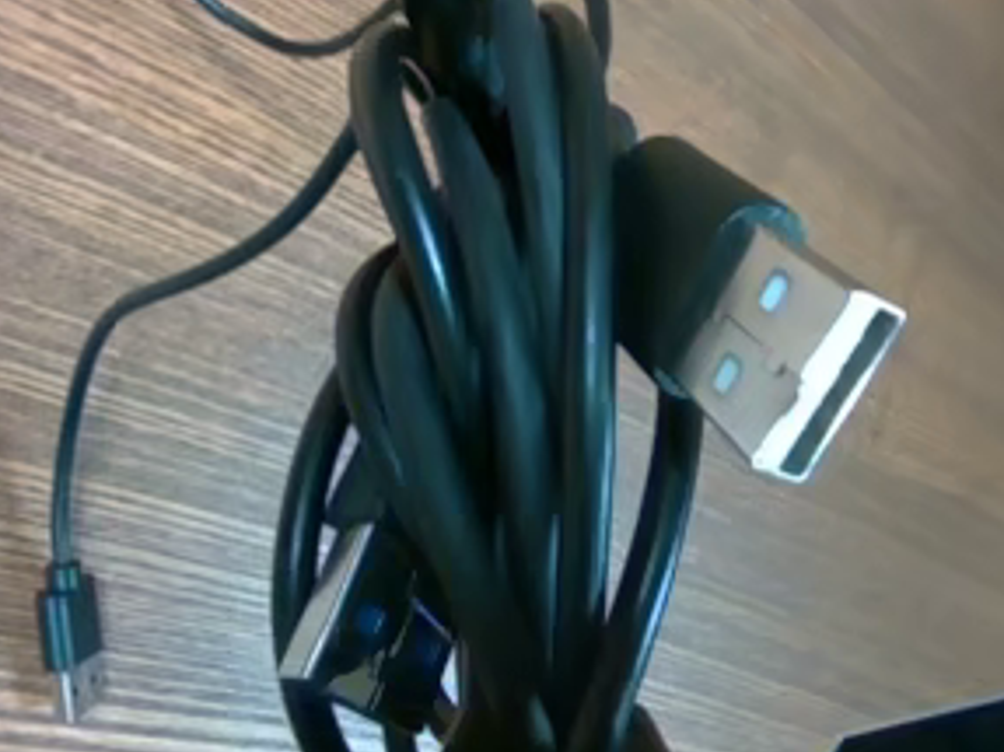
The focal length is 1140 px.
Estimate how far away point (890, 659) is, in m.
0.46
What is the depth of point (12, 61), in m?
0.24
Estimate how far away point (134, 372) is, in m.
0.26
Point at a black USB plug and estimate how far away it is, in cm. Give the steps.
Pixel: (68, 620)
Endpoints: (63, 565), (80, 718)
Apparent size = √((80 − 63)² + (718 − 565)²) = 154 px
True size ≈ 3.5 cm
Distance = focal length × true size ÷ apparent size = 1140 × 3.5 ÷ 154 = 25.9 cm
